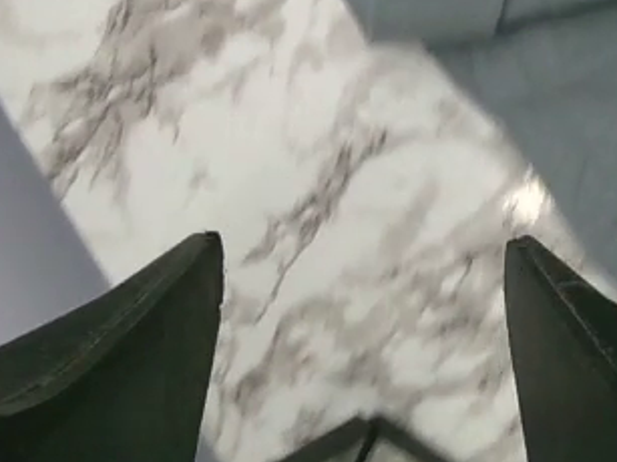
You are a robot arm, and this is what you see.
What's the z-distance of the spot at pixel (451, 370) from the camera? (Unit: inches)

Roughly 13.8 inches.

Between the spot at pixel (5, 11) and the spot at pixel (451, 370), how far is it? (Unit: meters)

Around 0.331 meters, point to point.

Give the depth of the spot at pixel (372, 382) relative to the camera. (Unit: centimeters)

Around 37.1 centimeters.

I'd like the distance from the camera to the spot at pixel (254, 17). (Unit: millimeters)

383 millimeters from the camera.

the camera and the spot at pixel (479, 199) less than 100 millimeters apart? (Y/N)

N.

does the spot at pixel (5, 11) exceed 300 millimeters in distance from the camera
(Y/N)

Y.

